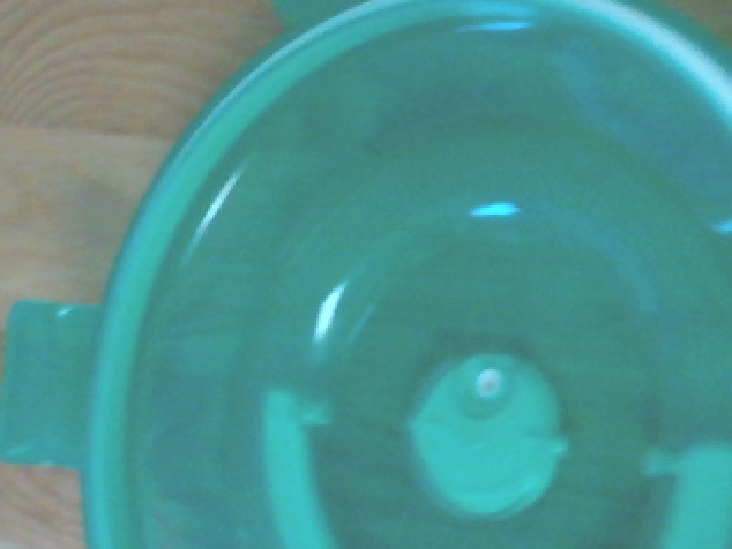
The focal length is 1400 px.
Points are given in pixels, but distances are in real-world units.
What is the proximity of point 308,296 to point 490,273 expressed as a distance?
0.039 meters

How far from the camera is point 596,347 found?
0.809 feet

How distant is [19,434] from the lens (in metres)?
0.287

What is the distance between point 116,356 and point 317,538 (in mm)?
53

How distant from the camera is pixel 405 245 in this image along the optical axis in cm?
26.6

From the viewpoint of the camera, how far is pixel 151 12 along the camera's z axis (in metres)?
0.318

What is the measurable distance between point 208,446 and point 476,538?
61 mm

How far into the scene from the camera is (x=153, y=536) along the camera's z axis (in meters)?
0.287

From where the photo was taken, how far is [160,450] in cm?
28.7

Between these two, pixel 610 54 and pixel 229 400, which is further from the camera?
pixel 229 400

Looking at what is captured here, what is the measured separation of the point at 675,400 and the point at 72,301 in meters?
0.154

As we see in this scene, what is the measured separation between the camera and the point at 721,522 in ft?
0.761

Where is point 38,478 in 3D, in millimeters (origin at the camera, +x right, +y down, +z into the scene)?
(-79, 49, 335)

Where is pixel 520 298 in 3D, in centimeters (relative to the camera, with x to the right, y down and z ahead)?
(2.8, 0.4, 25.5)

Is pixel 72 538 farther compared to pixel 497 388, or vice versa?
pixel 72 538

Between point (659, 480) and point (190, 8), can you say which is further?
point (190, 8)

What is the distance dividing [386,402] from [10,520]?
4.74 inches

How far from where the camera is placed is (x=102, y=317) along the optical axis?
275 millimetres

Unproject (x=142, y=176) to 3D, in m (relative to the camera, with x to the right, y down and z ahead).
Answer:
(-0.051, -0.022, 0.318)

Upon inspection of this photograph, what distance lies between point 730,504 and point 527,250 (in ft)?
0.183

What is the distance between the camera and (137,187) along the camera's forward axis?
31.9 cm
